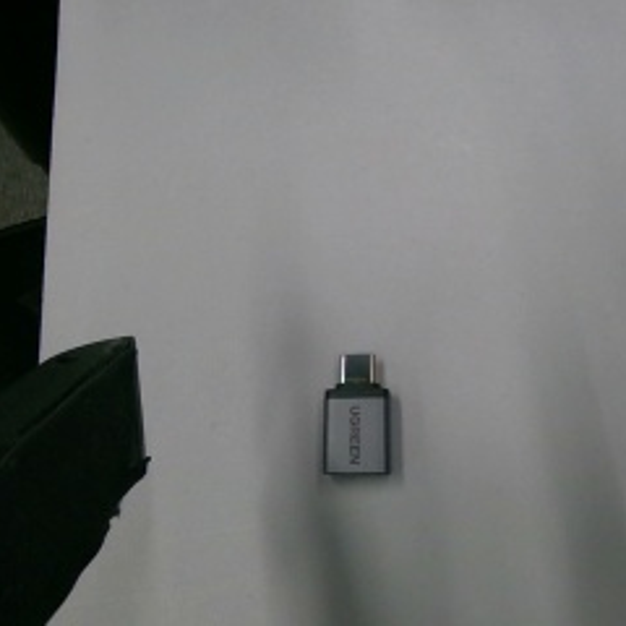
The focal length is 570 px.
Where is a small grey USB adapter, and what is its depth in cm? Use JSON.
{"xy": [358, 400], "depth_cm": 12.3}
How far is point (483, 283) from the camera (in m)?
0.14
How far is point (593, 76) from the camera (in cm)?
15.0
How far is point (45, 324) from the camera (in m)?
0.15
